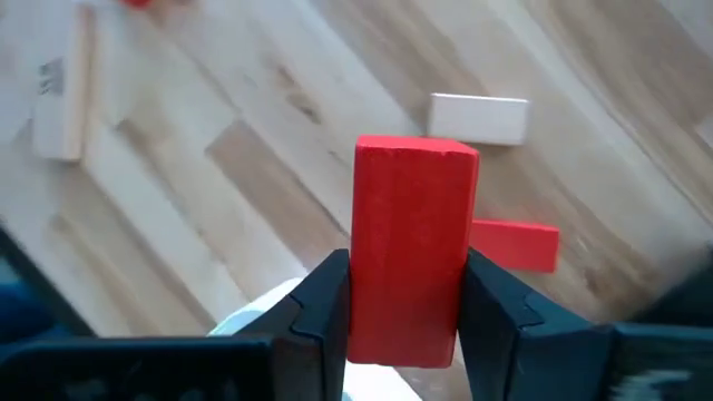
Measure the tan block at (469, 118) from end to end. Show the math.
Real size: about 6.4 cm
Opposite edges: (429, 116), (527, 123)
Size in the image = sqrt((527 - 429)^2 + (123 - 116)^2) = 98 px
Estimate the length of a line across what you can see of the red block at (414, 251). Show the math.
Real size: about 2.8 cm
Opposite edges: (351, 248), (466, 255)
Size in the image = sqrt((466 - 351)^2 + (255 - 248)^2) = 115 px
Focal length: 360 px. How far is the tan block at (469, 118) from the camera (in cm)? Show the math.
Distance from the camera = focal length * real size / size in the image = 360 * 6.4 / 98 = 23.5 cm
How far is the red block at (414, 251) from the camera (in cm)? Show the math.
Distance from the camera = focal length * real size / size in the image = 360 * 2.8 / 115 = 8.8 cm
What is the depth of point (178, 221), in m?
0.289
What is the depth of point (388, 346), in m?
0.094
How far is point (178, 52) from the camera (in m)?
0.275
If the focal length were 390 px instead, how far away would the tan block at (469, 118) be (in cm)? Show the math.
Distance from the camera = focal length * real size / size in the image = 390 * 6.4 / 98 = 25.5 cm
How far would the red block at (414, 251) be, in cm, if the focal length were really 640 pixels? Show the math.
Distance from the camera = focal length * real size / size in the image = 640 * 2.8 / 115 = 15.6 cm
